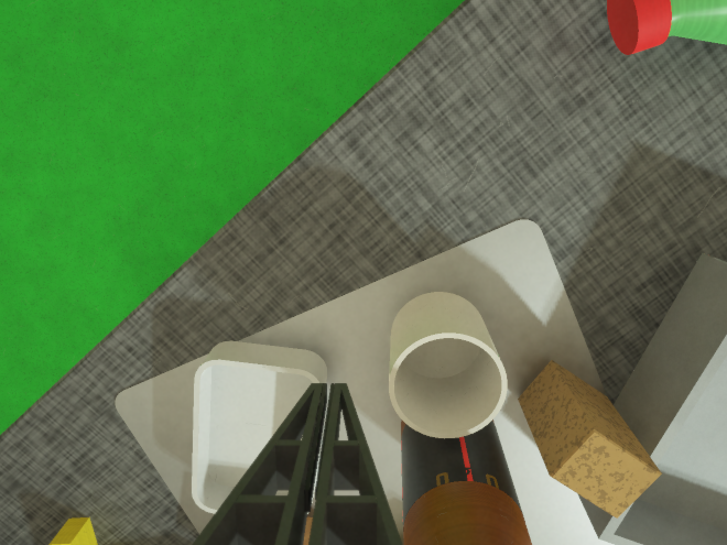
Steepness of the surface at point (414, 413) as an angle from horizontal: 89 deg
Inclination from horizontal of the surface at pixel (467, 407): 89 deg
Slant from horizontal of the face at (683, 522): 90 deg
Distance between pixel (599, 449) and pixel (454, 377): 8.6cm
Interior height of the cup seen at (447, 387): 5.3cm
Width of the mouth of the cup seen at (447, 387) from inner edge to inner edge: 4.9cm
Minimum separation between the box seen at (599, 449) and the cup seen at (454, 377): 3.3cm
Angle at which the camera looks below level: 72 deg
